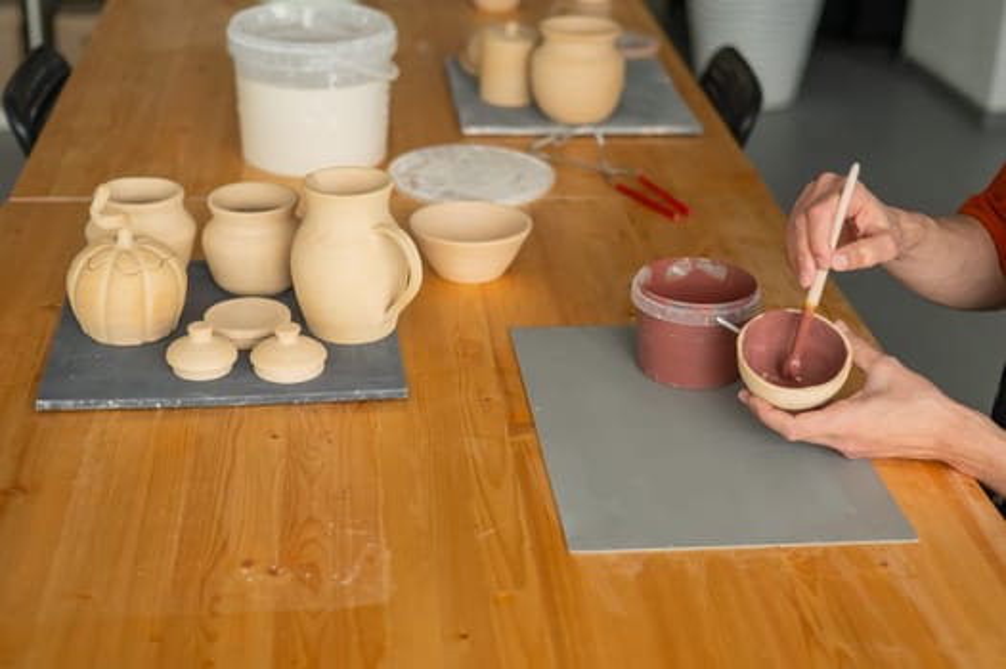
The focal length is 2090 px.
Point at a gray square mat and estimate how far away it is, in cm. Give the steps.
Position in the image: (683, 457)
Opposite edges: (530, 400), (913, 538)
Size in pixels = sqrt((913 - 530)**2 + (538 - 400)**2) = 407 px
True size ~ 32.5 cm
Distance = focal length * true size / size in pixels = 2090 * 32.5 / 407 = 166.9 cm
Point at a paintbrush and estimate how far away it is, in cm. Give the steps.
Position in the image: (817, 283)
Opposite edges: (788, 377), (857, 163)
Size in pixels = sqrt((857 - 788)**2 + (377 - 163)**2) = 225 px
True size ~ 18.7 cm
Distance = focal length * true size / size in pixels = 2090 * 18.7 / 225 = 173.7 cm
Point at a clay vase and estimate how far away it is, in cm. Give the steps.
Position in the image: (352, 257)
Opposite edges: (345, 167), (358, 343)
Size in pixels = sqrt((358 - 345)**2 + (343 - 167)**2) = 176 px
True size ~ 15.1 cm
Distance = focal length * true size / size in pixels = 2090 * 15.1 / 176 = 179.3 cm
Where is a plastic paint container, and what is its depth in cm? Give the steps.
Position in the image: (691, 320)
Opposite edges: (677, 385), (704, 258)
Size in pixels = sqrt((704 - 677)**2 + (385 - 258)**2) = 130 px
True size ~ 11.0 cm
Distance = focal length * true size / size in pixels = 2090 * 11.0 / 130 = 176.8 cm
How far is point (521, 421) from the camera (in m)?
1.738
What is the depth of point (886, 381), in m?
1.694
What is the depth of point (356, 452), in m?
1.686
